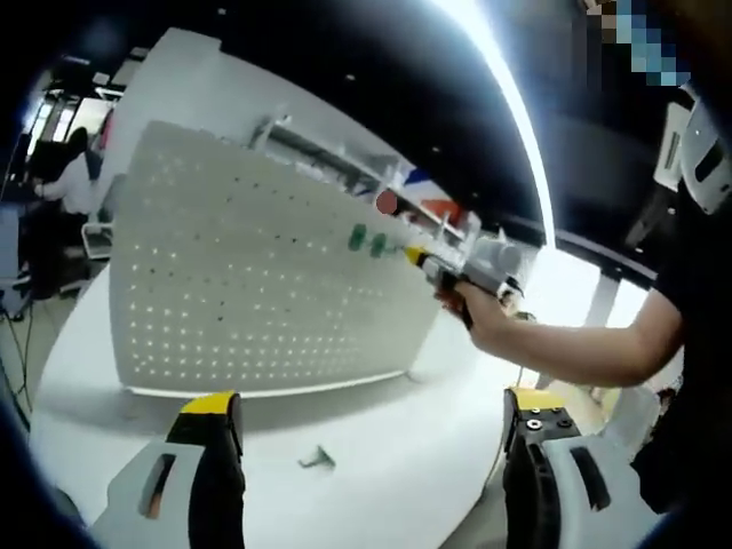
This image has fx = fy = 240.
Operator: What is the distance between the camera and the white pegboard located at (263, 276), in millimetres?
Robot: 304 mm.
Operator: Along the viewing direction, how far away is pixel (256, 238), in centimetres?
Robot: 28 cm.
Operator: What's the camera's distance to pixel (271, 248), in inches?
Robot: 12 in.
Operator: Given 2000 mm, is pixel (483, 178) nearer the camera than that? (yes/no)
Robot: No.
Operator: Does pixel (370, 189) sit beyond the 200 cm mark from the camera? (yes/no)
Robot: Yes.
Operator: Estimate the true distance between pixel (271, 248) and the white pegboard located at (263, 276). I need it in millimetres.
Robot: 39 mm.
